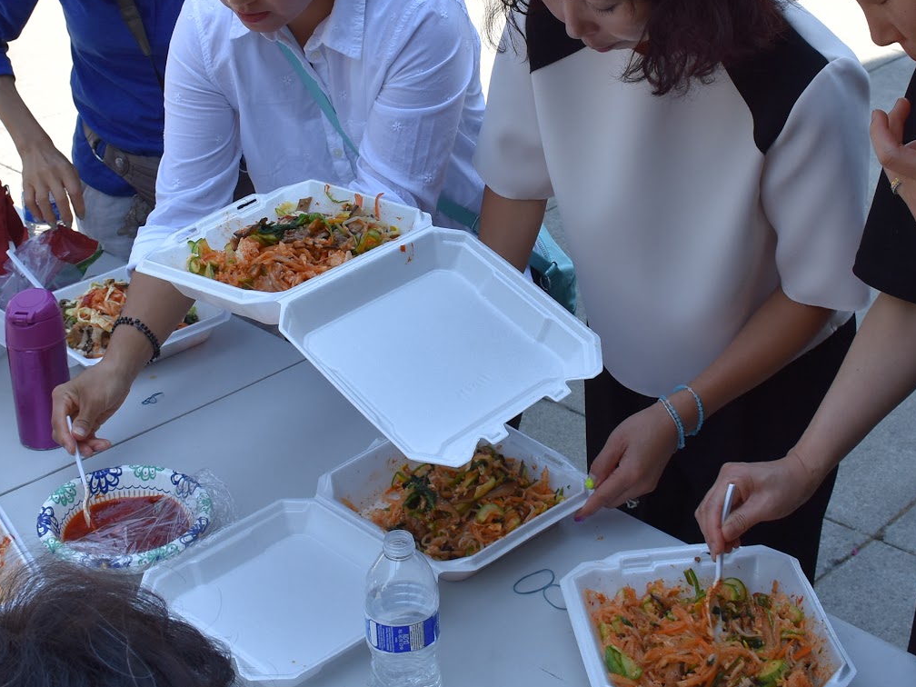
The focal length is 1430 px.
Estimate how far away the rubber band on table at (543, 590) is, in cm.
223.0
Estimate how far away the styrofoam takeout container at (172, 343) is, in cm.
301.2
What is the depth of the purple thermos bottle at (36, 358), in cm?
258.4
